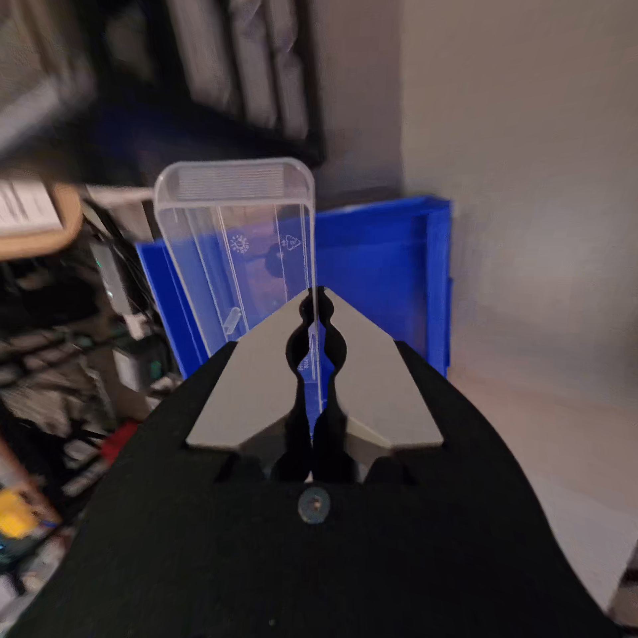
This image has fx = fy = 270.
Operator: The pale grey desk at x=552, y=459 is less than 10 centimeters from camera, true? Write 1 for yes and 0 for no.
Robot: 0
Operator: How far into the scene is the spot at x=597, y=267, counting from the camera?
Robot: 21.3 centimeters
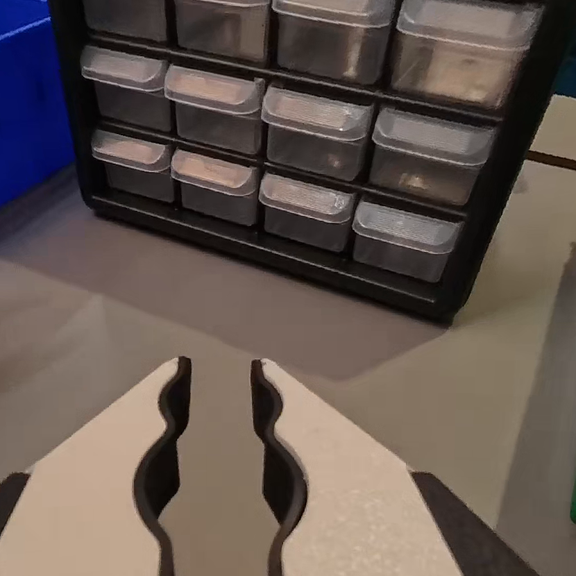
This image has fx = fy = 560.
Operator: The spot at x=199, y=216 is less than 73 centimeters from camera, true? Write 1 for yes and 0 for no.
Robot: 1
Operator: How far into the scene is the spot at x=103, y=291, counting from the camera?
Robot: 34.6 centimeters
